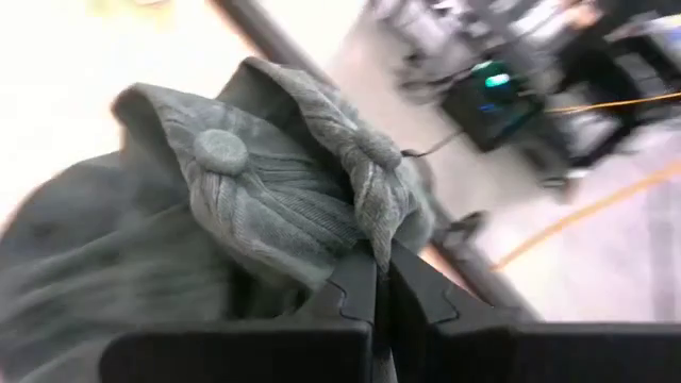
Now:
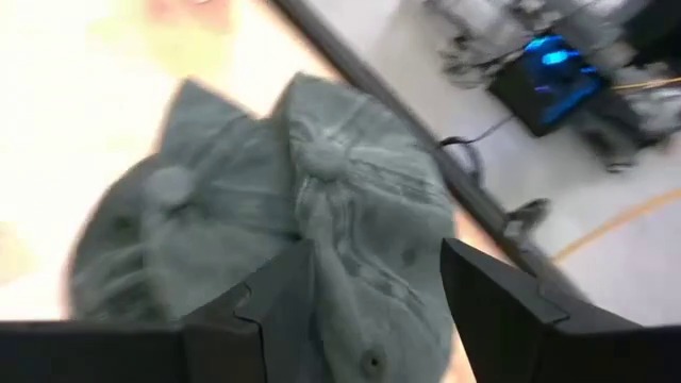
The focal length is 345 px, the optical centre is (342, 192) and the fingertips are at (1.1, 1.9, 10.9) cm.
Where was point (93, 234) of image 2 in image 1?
[9, 244]
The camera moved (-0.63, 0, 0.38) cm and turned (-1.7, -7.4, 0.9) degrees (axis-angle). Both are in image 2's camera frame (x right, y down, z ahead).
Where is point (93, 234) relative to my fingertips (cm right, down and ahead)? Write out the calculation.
Match in image 1: (9, 244)
Lens distortion: small
Corrected for the turn = (9, 244) rotated by (1.7, 7.4, -0.9) degrees = (88, 233)
Shift in x = 88 - 93 = -5 px, too small to triangulate
Depth by eye ≈ 19.6 cm
Right of the camera ≈ -14.4 cm
Down from the camera ≈ 2.4 cm
From the fingertips = (right, down, depth) - fingertips = (-14.4, 2.4, 19.6) - (1.1, 1.9, 10.9) = (-15.5, 0.5, 8.7) cm
Between the fingers? no
